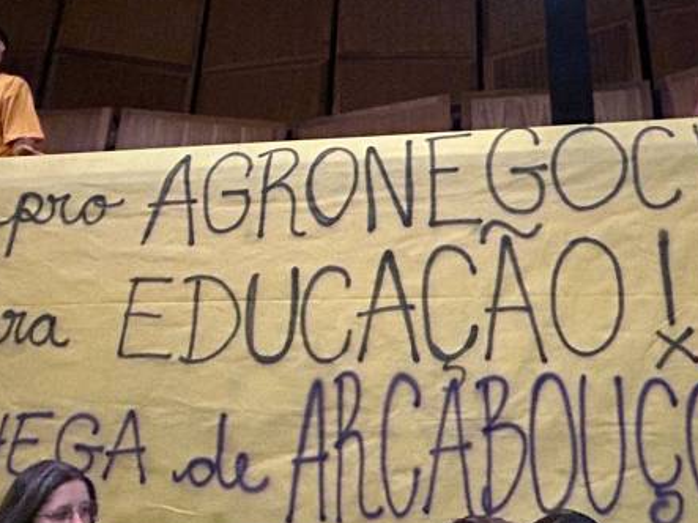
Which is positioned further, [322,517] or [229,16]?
[229,16]

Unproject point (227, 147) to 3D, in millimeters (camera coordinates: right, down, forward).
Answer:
(-437, -411, 2925)

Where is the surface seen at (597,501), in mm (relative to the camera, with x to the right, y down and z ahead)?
(676, 653, 2138)

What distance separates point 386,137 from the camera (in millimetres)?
2811

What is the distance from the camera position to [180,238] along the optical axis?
9.05ft

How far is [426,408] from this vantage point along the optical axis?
7.70 ft

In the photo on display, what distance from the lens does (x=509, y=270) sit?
8.09 ft

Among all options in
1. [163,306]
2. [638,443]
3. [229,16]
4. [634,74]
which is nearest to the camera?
[638,443]

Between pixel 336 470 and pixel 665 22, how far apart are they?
4.76 m

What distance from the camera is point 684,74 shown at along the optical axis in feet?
16.8

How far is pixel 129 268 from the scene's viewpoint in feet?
8.99

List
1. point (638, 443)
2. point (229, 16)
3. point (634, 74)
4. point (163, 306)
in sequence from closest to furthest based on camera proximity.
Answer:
point (638, 443)
point (163, 306)
point (634, 74)
point (229, 16)

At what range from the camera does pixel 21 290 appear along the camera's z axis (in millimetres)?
2775

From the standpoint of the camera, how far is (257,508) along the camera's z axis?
233 cm

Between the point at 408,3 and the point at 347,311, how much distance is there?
468cm

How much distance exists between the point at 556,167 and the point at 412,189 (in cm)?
47

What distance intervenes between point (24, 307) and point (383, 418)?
130cm

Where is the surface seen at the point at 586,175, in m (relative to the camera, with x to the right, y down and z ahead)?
(0.76, -0.27, 2.54)

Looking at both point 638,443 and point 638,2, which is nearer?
point 638,443

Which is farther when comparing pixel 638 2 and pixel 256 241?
pixel 638 2

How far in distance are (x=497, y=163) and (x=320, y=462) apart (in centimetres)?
112

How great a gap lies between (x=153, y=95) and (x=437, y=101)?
8.13ft

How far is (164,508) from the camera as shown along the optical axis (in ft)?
7.81
